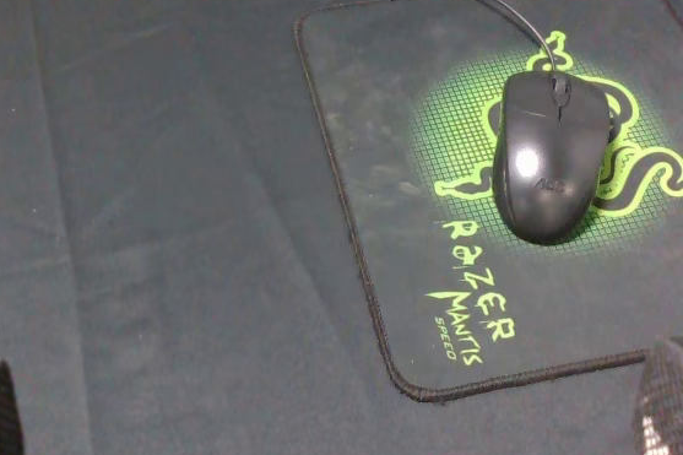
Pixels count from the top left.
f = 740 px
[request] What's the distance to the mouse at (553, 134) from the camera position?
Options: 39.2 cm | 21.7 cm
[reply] 39.2 cm
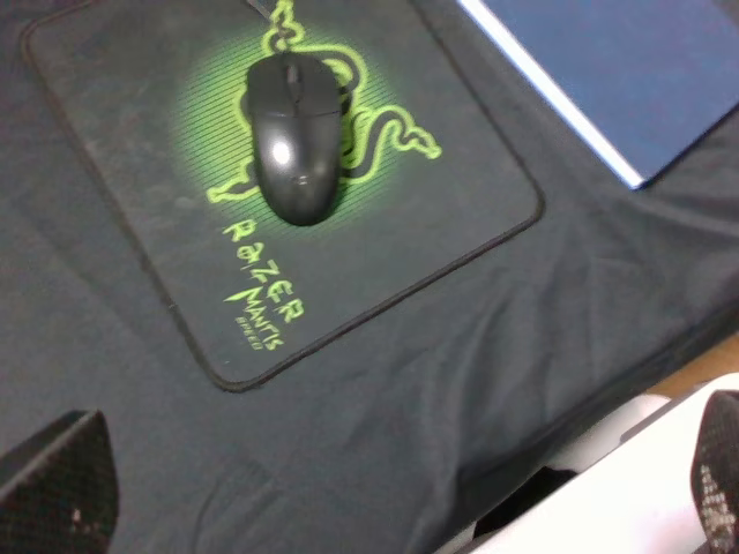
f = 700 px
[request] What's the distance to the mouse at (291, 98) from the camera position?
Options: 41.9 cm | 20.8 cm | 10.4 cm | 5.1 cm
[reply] 41.9 cm
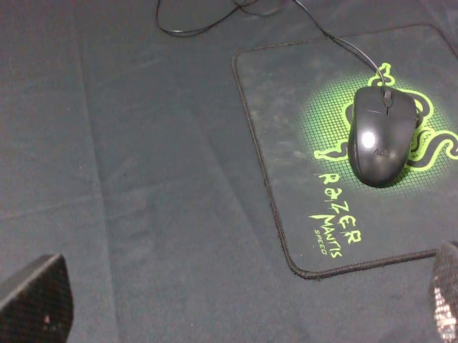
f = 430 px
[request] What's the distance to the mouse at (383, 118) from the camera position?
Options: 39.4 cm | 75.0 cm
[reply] 39.4 cm
